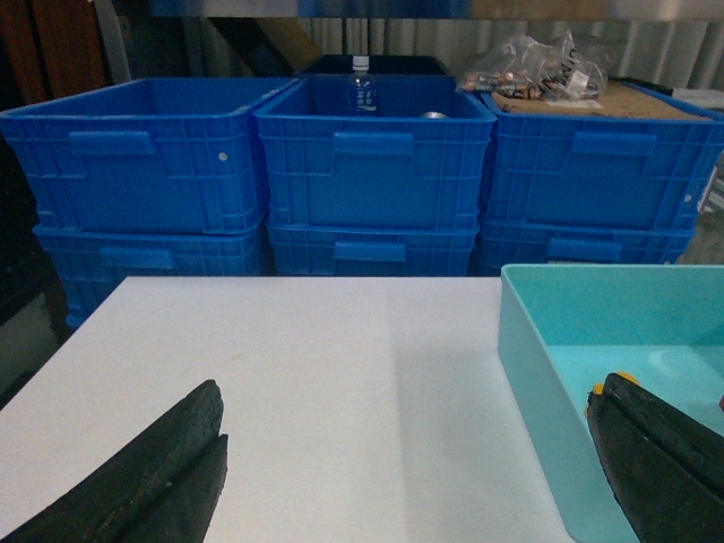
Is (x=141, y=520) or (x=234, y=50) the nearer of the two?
(x=141, y=520)

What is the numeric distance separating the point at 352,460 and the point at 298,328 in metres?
0.201

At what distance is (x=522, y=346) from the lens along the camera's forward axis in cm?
40.4

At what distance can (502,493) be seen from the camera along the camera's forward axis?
1.150 feet

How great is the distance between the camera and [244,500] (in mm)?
345

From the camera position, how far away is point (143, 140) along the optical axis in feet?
1.818

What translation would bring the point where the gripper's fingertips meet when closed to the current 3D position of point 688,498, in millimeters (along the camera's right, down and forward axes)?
(42, 12, -28)

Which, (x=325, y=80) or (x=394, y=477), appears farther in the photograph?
(x=325, y=80)

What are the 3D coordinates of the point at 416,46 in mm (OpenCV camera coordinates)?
(190, -1016, 1954)

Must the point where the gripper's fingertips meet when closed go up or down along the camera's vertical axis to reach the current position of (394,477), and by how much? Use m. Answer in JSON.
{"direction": "down", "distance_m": 0.132}

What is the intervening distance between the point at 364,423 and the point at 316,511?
0.303 ft

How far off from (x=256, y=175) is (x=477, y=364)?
39.0 cm

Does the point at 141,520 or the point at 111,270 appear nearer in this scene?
the point at 141,520

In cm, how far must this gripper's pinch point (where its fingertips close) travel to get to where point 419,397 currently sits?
35.4

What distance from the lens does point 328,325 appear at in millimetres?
545

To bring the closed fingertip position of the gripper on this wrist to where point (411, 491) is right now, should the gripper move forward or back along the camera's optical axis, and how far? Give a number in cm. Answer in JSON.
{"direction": "forward", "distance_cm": 25.2}

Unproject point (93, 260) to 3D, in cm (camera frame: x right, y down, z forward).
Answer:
(-39.9, -3.3, 65.1)

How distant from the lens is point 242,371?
474 millimetres

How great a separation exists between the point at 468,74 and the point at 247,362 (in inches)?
24.90

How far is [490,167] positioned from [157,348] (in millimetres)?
503

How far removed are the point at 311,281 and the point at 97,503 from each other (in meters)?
0.566

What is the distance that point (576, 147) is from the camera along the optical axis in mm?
612

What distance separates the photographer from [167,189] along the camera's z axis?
23.47 inches

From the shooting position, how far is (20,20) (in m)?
0.816

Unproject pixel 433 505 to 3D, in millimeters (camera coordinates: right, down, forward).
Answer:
(46, 167, 343)

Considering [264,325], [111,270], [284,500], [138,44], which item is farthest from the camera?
[138,44]

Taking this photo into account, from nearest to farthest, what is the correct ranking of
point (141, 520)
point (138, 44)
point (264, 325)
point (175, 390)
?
point (141, 520), point (175, 390), point (264, 325), point (138, 44)
